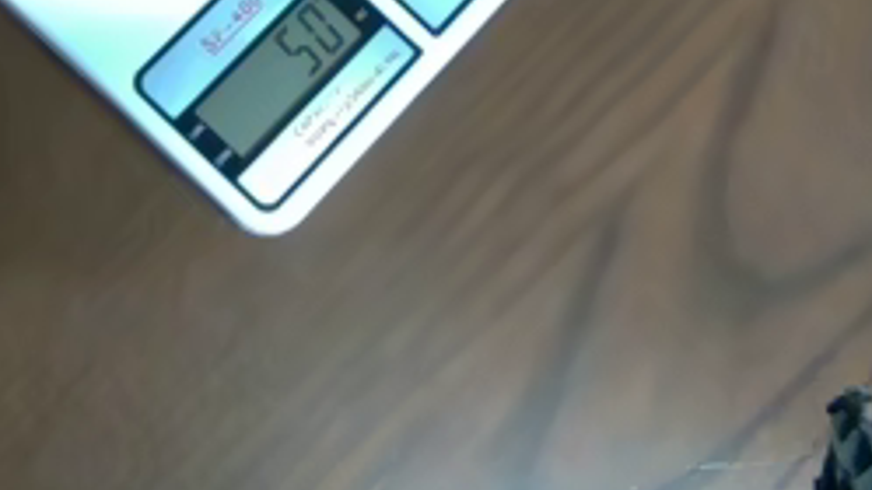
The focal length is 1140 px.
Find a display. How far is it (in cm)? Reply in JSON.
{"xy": [292, 61], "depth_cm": 33.5}
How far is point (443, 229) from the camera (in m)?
0.342
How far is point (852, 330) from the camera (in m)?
0.340
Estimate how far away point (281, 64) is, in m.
0.334
